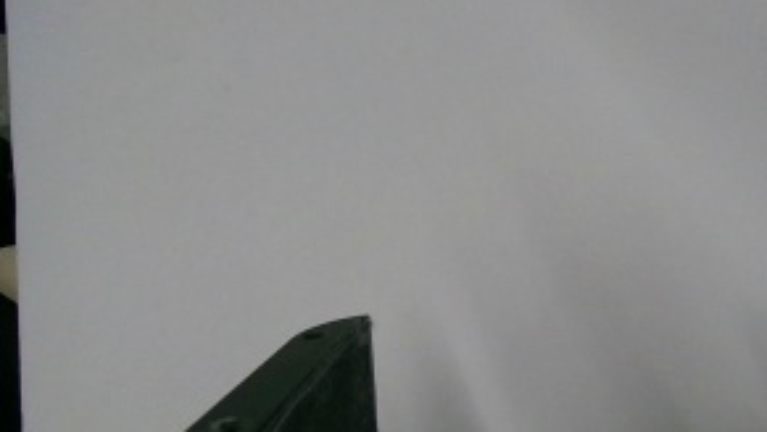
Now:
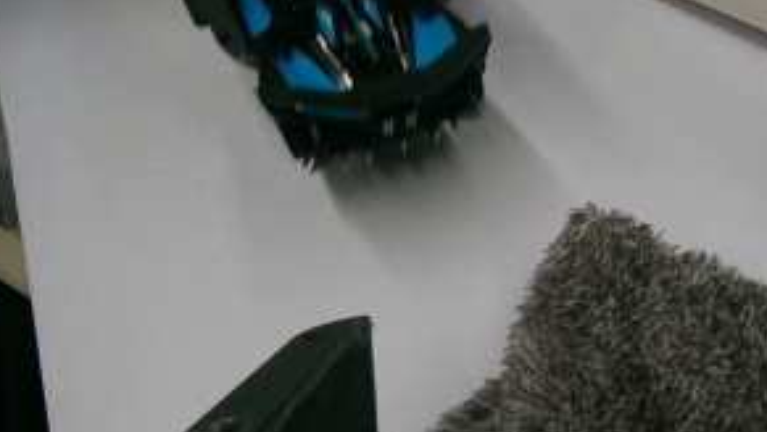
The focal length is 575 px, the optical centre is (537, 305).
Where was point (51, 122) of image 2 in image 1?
[71, 164]
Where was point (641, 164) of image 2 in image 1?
out of view
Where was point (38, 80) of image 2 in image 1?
[60, 101]
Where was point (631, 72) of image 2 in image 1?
out of view
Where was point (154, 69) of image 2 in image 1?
[199, 91]
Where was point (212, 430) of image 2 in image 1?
on the gripper
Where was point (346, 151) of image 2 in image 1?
moved
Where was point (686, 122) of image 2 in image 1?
out of view
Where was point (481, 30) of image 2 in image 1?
moved
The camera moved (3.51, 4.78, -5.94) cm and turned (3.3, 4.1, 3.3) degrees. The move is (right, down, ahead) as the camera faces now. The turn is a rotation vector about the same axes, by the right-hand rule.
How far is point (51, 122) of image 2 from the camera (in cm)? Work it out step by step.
Same point in image 1: (71, 164)
Lens distortion: small
With the camera's turn undone = (71, 164) rotated by (-3.3, -4.1, -3.3) degrees = (-2, 220)
Parallax in y = 220 − 122 = 98 px
Pixels from centre = 220 − 305 = -85 px
Depth = (focal length × move down − pixels from centre × move ahead) ÷ parallax = (575 × 4.78 − (-85) × (-5.94)) ÷ 98 = (2748.5 − 504.9) ÷ 98 = 2243.6 ÷ 98 = 22.9 cm
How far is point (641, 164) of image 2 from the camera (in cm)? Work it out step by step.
Same point in image 1: out of view, so can't triangulate
Depth ≈ 20.7 cm
